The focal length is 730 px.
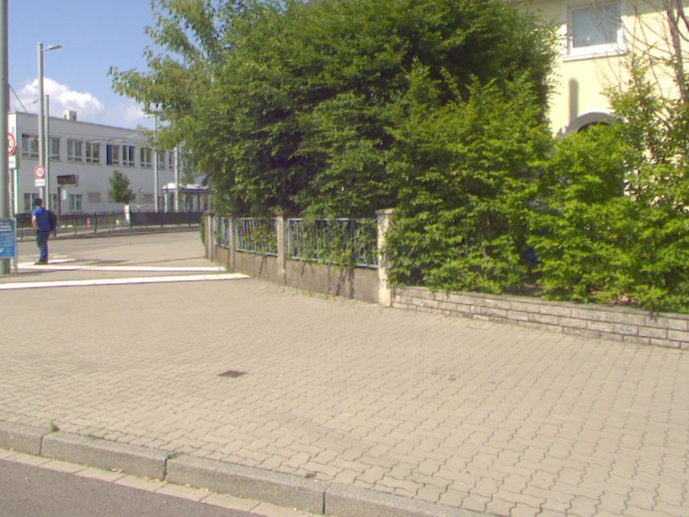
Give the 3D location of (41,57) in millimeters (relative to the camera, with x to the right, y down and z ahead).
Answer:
(-14137, -9037, 32261)

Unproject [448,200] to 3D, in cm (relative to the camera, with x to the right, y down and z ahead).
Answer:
(130, -71, 944)

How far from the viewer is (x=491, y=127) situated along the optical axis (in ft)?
27.9

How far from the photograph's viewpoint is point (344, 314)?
923 centimetres

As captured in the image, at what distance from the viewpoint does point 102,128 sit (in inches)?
2852

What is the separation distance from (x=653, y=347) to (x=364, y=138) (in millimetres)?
4489

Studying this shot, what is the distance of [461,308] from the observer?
8763 millimetres

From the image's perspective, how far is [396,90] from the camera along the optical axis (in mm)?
9767

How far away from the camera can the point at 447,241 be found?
9.04 meters

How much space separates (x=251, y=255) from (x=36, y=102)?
23485 millimetres

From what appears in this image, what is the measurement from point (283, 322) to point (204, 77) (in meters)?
9.02

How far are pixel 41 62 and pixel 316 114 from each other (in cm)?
2669

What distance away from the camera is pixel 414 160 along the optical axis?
30.3 feet

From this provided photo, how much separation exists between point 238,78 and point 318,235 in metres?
2.84

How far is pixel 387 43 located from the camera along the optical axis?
9.71 m

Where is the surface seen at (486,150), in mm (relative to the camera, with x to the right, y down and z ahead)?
(1619, -1212, 8636)

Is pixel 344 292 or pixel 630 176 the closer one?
pixel 630 176

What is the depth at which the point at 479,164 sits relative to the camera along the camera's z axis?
27.9 ft

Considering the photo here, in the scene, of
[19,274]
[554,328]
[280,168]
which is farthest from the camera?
[19,274]

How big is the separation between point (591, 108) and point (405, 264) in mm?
9823

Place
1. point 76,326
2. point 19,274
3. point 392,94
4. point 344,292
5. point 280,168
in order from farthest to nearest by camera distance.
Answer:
point 19,274 → point 280,168 → point 344,292 → point 392,94 → point 76,326

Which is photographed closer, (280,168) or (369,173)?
(369,173)

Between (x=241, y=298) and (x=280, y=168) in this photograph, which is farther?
(x=280, y=168)
